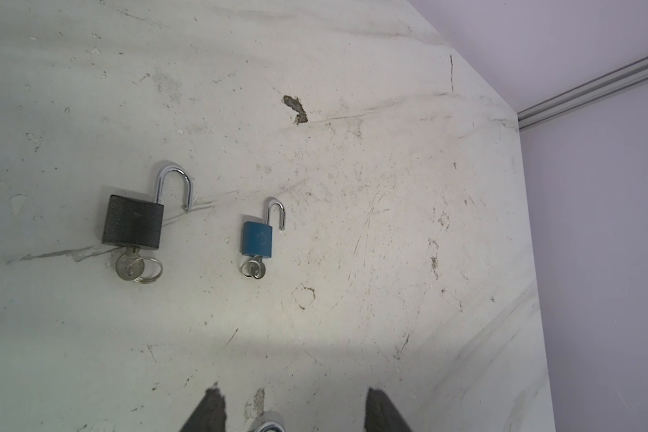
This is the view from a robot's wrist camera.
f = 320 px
If a cloth were dragged sideways across the view toward the right, which would be the final one it met, the silver shackle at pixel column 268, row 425 or the black padlock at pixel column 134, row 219?
A) the black padlock
B) the silver shackle
B) the silver shackle
Would it be wrong to say the gripper is to the left of the black padlock in the wrist camera image?
A) no
B) yes
B) yes
If the robot must leave behind whichever item appears nearer the bottom of the photo, which of the black padlock or the silver shackle does it take?
A) the silver shackle
B) the black padlock
B) the black padlock
